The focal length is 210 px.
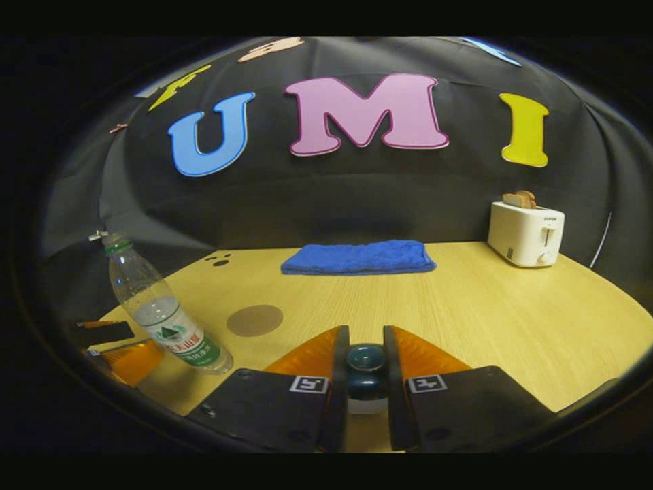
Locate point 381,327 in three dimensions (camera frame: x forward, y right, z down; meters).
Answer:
(0.246, 0.069, 0.124)

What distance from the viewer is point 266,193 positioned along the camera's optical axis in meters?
0.526

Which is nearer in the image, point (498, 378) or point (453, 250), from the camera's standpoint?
point (498, 378)

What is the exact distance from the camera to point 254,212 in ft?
1.858

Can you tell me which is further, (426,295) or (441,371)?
(426,295)

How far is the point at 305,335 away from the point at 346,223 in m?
0.357

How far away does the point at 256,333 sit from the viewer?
0.263m

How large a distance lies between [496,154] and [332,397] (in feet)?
2.000

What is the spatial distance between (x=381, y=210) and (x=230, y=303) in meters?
0.420

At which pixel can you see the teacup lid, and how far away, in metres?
(366,365), 0.096 metres

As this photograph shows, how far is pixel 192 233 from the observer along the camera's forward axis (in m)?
0.652

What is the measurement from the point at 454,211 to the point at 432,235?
0.099m

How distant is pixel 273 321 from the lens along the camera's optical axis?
288 mm

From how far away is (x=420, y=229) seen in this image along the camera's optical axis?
0.502 meters

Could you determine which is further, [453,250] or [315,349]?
[453,250]

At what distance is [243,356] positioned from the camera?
0.212 meters

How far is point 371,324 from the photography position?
255 millimetres

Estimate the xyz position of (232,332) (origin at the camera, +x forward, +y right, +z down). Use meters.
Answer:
(0.265, -0.155, 0.146)
